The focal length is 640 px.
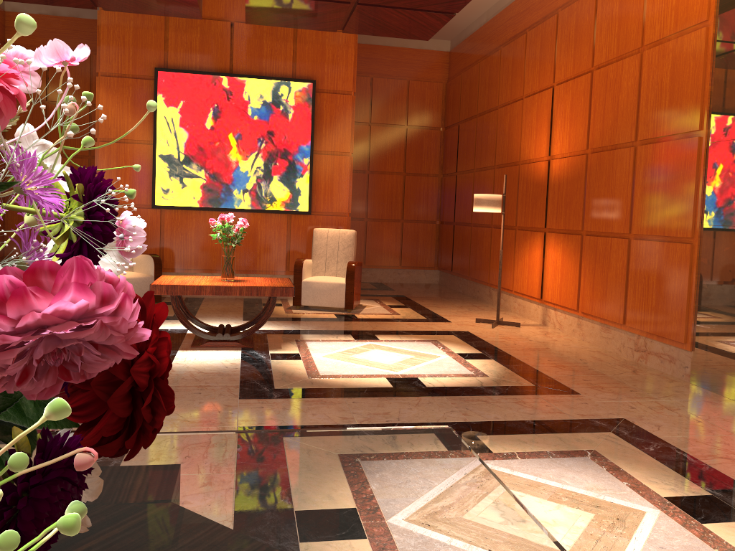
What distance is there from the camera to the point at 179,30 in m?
7.94

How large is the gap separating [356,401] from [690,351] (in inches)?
104

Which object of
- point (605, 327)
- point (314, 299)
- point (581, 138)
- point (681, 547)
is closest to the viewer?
point (681, 547)

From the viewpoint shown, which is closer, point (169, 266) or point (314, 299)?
point (314, 299)

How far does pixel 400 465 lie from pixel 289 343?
15.2ft

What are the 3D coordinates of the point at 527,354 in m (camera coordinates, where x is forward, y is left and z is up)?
(5.56, -1.40, -0.92)

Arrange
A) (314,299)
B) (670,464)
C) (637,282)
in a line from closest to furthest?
(670,464)
(637,282)
(314,299)

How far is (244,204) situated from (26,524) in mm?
7969

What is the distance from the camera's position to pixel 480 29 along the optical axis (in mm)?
9398

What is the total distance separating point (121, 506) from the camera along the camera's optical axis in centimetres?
91

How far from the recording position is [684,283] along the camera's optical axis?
482 centimetres

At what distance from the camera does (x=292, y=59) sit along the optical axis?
324 inches

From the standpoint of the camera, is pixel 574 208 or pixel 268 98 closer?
pixel 574 208

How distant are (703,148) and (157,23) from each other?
20.8 feet

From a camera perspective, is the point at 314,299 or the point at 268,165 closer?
the point at 314,299

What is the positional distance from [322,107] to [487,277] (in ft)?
10.5

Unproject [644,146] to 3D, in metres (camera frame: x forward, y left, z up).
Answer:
(5.36, -2.33, 0.87)

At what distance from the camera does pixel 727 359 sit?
4.42 metres

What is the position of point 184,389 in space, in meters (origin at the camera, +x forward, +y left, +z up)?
(4.07, 1.17, -0.90)

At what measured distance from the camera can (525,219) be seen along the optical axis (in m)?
7.62

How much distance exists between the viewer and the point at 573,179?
257 inches

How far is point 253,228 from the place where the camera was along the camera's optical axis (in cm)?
826

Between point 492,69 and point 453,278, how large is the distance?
334 cm
